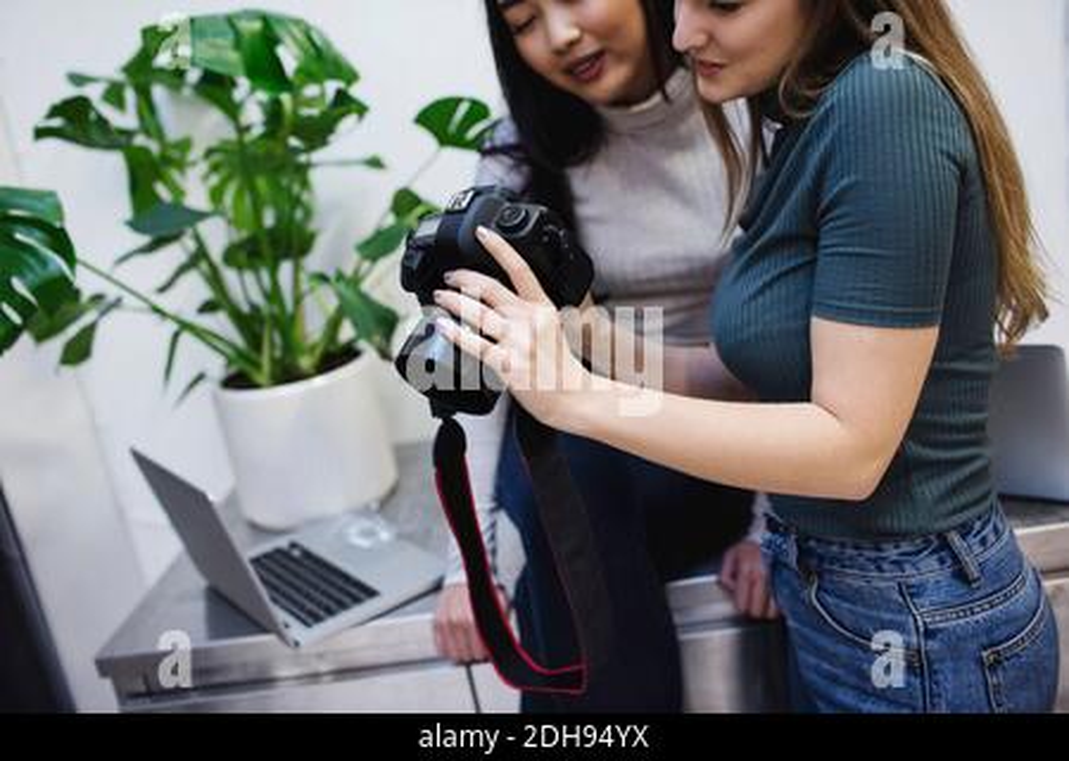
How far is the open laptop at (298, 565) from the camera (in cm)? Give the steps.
Edge pixels: (143, 478), (443, 561)
Actual size ≈ 35.2 cm
Size in pixels = √((443 - 143)² + (561 - 478)²) = 311 px
Focal length ≈ 810 px
Distance from the camera = focal length · actual size / size in pixels = 810 · 35.2 / 311 = 91.7 cm
